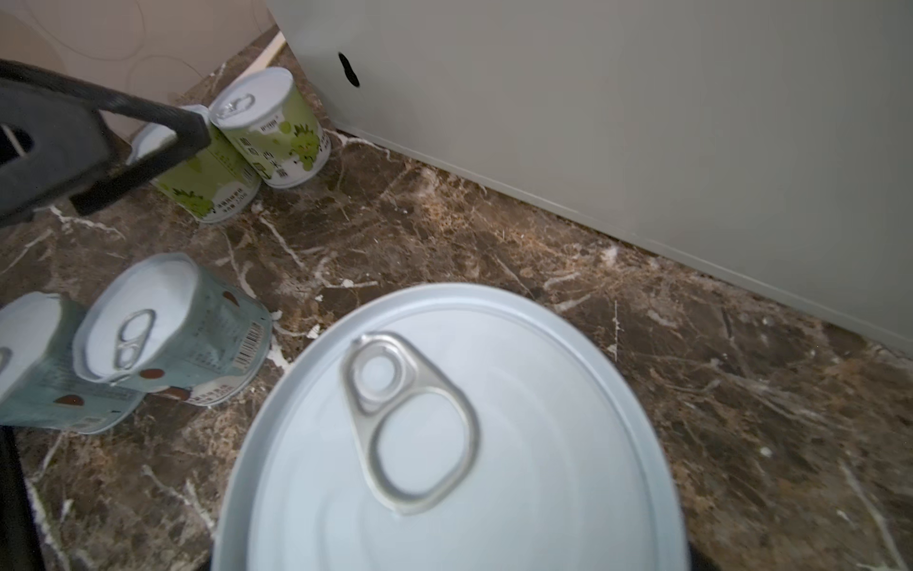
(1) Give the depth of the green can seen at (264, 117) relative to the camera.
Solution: 25.3cm
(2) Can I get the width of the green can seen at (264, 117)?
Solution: 6.8cm
